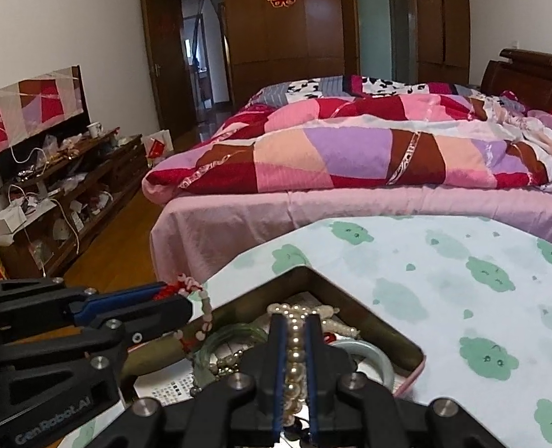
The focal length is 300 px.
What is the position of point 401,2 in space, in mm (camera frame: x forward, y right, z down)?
(2563, 1390, -2623)

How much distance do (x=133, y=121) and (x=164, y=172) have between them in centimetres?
226.4

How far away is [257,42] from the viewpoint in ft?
9.151

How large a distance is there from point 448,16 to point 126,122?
11.505 ft

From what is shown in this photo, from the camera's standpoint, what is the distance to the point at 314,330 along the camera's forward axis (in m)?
0.107

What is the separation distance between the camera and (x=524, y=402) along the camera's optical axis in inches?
6.16

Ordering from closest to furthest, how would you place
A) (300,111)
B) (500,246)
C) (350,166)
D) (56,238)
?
(500,246) → (350,166) → (300,111) → (56,238)

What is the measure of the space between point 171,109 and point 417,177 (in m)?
3.322

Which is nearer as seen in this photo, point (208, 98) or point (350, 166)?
point (350, 166)

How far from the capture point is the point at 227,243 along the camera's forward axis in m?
0.867

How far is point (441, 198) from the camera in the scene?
77.3 centimetres

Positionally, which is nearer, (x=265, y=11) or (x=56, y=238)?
(x=56, y=238)

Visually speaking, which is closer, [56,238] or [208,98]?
[56,238]

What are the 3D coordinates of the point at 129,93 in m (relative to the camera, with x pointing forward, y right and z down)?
(2.546, -1.466, -1.323)

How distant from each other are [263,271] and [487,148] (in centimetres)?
94.2

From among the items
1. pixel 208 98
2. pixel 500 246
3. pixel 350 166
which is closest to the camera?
pixel 500 246

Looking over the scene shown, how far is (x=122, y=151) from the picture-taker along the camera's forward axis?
1.953m

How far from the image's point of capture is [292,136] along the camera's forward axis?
2.897 feet

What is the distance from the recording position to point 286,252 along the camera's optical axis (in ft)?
1.192

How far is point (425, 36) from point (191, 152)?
2.908 m

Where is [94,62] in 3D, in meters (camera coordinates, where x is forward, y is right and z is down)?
(1.955, -1.554, -1.408)

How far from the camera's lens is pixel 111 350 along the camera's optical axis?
0.329 feet

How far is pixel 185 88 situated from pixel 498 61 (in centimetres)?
363.4
